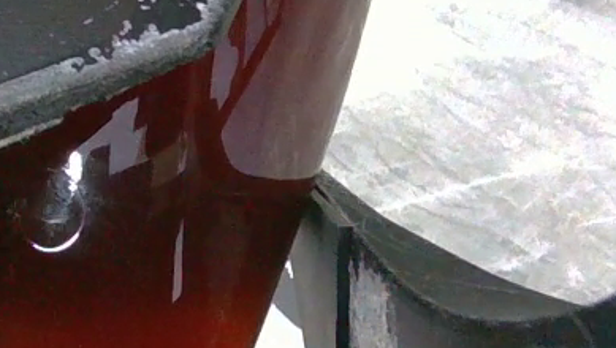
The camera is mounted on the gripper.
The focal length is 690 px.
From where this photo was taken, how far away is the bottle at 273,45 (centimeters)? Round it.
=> Its depth is about 11 centimeters.
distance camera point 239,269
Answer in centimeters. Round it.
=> Depth: 12 centimeters.
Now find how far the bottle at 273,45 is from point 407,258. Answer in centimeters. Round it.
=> ~4 centimeters
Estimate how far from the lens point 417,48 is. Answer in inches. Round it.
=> Looks like 10 inches.
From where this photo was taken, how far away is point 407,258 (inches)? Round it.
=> 4 inches.
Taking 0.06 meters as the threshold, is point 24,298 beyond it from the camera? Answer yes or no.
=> yes
